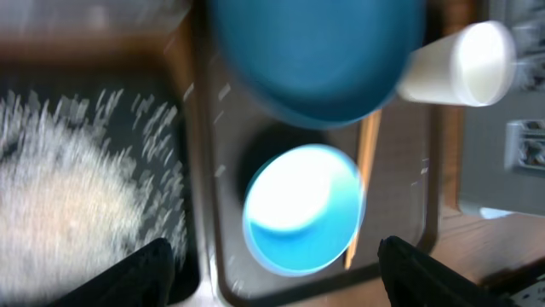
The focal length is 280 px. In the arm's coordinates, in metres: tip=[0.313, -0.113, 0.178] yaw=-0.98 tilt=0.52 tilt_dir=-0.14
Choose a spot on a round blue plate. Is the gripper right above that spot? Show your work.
Round blue plate: at (318, 51)
Where the gripper would land: (205, 175)
Gap right in the image: about 0.117 m
Gap up in the image: about 0.125 m
Image right, in the arm's axes = (cos(yaw), sin(yaw)) = (cos(-0.98), sin(-0.98)) = (0.557, -0.830)
Image up, in the arm's axes = (-sin(yaw), cos(yaw)) = (0.830, 0.557)
Move = gap right * image right + gap up * image up = 0.117 * (0.557, -0.830) + 0.125 * (0.830, 0.557) = (0.169, -0.027) m
New position = tip + move = (0.313, -0.113) + (0.169, -0.027) = (0.482, -0.140) m
Length of the move = sqrt(0.169^2 + (-0.027)^2) = 0.171 m
Lined up (within 0.02 m)? 0.171 >= 0.02, so no
